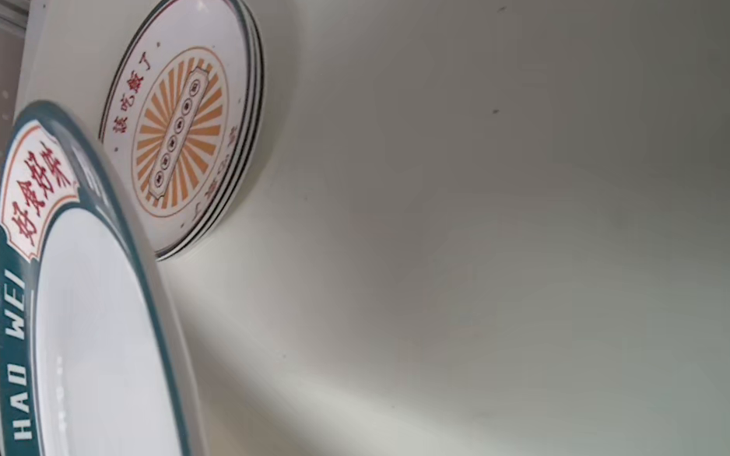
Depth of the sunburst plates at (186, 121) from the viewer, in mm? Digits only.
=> 352
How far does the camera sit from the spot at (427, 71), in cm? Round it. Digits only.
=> 27
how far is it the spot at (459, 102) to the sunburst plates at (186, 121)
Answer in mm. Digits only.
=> 187
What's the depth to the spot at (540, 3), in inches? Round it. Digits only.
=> 10
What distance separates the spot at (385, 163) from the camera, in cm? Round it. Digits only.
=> 27
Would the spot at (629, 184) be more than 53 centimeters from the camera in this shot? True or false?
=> False
